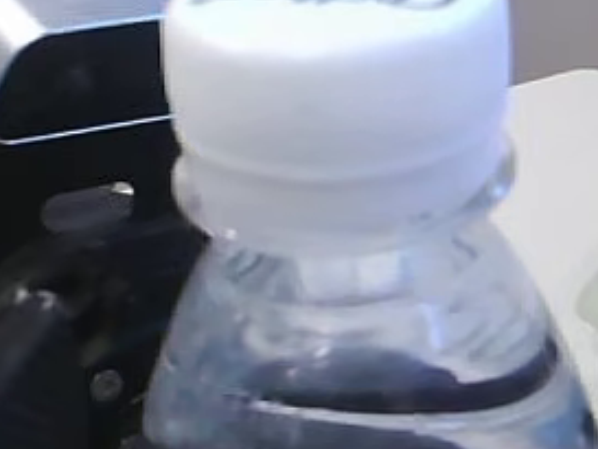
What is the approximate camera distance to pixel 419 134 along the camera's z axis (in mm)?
115

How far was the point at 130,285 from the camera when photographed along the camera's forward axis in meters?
0.241

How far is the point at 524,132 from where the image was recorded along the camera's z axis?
0.878 m

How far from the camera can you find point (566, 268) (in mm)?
717

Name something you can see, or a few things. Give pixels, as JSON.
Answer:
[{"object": "white cap", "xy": [338, 51]}]

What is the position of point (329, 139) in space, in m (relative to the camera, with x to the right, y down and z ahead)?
(0.003, -0.009, 0.114)

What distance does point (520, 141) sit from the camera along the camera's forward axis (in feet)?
2.838

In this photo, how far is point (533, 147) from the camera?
856 millimetres

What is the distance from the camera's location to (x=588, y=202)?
0.779 m

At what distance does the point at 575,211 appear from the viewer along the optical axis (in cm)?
77.0
